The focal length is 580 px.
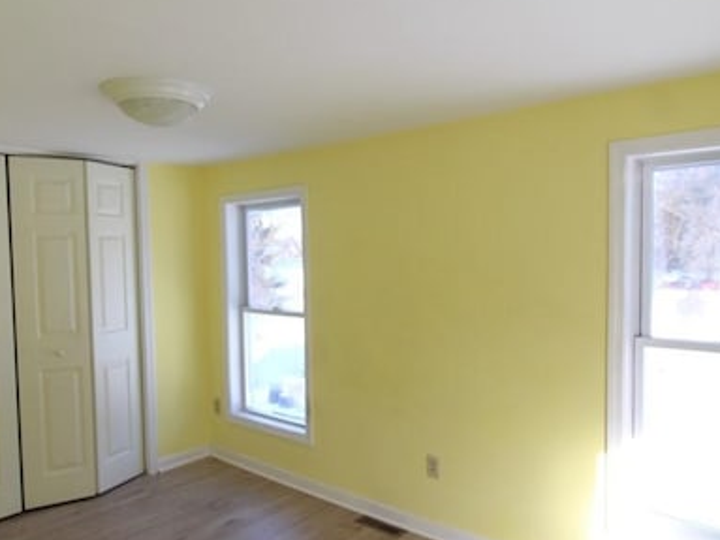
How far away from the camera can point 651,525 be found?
2454mm

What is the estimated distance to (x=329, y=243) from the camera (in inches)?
141

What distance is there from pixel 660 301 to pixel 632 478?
2.52ft

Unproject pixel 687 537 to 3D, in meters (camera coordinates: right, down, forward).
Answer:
(1.33, 1.10, 2.36)

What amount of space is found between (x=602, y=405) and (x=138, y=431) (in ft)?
9.95

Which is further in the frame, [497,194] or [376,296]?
[376,296]

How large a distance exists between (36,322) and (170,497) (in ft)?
4.53

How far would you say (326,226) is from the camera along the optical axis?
3584 mm

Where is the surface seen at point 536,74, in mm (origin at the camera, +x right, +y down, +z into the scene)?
(657, -728, 2225)

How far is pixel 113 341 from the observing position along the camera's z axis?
3761 mm

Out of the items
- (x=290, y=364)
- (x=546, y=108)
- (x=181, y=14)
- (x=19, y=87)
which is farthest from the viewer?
(x=290, y=364)

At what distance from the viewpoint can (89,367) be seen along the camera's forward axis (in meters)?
3.61

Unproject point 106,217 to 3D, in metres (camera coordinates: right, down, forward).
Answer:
(-1.66, -0.34, 3.72)

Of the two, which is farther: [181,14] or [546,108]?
[546,108]

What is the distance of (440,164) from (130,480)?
2954mm

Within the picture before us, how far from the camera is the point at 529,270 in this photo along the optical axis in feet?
8.98

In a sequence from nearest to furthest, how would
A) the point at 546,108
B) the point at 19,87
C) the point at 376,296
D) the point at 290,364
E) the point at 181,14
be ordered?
the point at 181,14
the point at 19,87
the point at 546,108
the point at 376,296
the point at 290,364

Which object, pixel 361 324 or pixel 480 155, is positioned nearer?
pixel 480 155

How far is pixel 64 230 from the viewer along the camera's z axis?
11.5ft

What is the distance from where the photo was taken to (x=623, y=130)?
8.09ft

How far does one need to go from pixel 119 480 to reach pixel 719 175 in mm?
3819

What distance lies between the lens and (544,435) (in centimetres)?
271

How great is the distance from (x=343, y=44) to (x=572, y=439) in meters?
1.95
